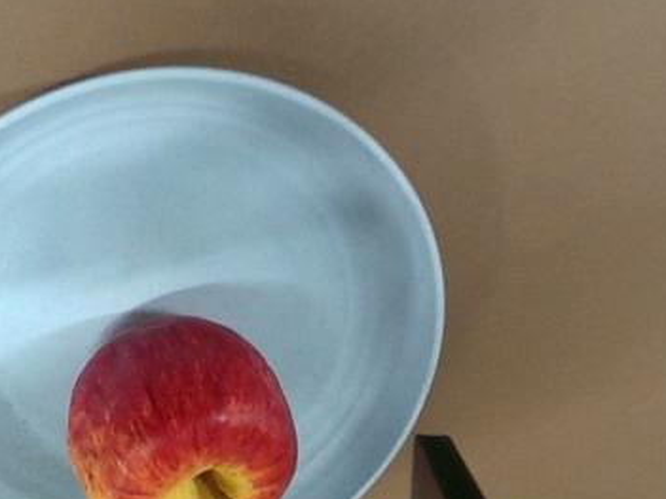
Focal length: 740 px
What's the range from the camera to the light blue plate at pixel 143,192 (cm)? 23.8 centimetres.
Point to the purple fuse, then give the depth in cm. The camera can't see the purple fuse from here.
